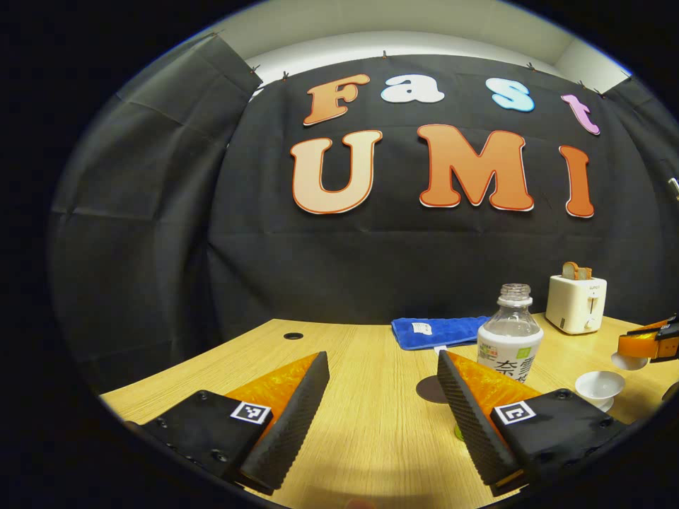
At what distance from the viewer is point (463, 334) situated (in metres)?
0.484

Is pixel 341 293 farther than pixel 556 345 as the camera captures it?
Yes

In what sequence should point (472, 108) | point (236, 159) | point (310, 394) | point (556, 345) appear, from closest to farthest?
point (310, 394), point (556, 345), point (472, 108), point (236, 159)

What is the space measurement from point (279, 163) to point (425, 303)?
0.748 metres

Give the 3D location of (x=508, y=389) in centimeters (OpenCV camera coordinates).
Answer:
(8.0, 7.9, 7.0)

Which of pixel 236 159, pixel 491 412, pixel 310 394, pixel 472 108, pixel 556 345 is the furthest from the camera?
pixel 236 159

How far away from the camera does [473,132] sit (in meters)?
0.576

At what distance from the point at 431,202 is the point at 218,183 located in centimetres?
77.7

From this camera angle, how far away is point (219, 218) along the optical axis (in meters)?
0.745

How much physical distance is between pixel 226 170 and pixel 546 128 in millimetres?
1314

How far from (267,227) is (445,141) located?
677 mm

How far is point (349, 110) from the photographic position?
71.5 centimetres

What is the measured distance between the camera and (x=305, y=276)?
2.360 feet

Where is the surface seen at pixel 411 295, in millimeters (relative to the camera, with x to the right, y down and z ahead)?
(219, 143, 656)

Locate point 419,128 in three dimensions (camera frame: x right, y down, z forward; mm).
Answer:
(248, -499, 630)

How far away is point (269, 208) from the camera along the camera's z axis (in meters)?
0.740

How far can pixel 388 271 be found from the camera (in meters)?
0.668

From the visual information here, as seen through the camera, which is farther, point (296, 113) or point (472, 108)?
point (296, 113)

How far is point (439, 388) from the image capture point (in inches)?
11.33

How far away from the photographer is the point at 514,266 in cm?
56.1

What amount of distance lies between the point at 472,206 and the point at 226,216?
83.3 cm

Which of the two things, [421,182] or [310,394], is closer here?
[310,394]

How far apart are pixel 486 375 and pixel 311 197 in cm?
71.3
